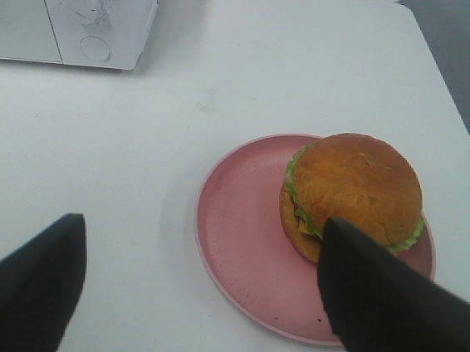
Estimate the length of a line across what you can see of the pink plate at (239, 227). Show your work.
Real size ≈ 18.6 cm
Edge pixels: (252, 141), (272, 331)
Apparent size = √((272 - 252)² + (331 - 141)²) = 191 px
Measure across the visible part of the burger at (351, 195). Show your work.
Real size ≈ 12.5 cm
Edge pixels: (280, 202), (421, 190)
Apparent size = √((421 - 280)² + (202 - 190)²) = 142 px
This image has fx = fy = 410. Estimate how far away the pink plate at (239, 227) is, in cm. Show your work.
Distance from the camera = focal length · real size / apparent size = 410 · 18.6 / 191 = 39.9 cm
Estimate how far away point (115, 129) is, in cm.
47.5
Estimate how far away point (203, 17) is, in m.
0.62
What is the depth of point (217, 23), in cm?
61.5
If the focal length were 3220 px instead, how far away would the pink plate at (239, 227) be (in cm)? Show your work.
Distance from the camera = focal length · real size / apparent size = 3220 · 18.6 / 191 = 313.6 cm
